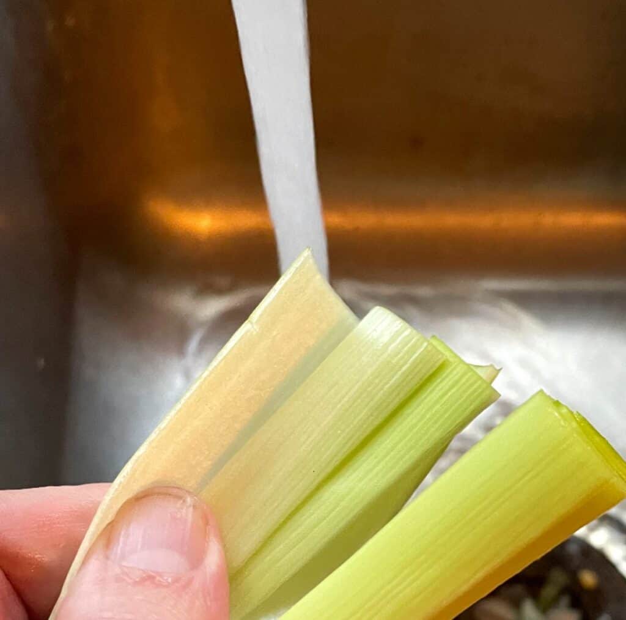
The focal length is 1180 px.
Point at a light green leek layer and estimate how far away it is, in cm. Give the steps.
Location: (316, 428)
Opposite edges: (223, 537), (412, 329)
Size in pixels = sqrt((412 - 223)**2 + (537 - 329)**2) = 281 px
Actual size ~ 4.8 cm
Depth = focal length * actual size / size in pixels = 1180 * 4.8 / 281 = 20.2 cm
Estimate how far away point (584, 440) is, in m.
0.179
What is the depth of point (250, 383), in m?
0.203
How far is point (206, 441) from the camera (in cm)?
20.3
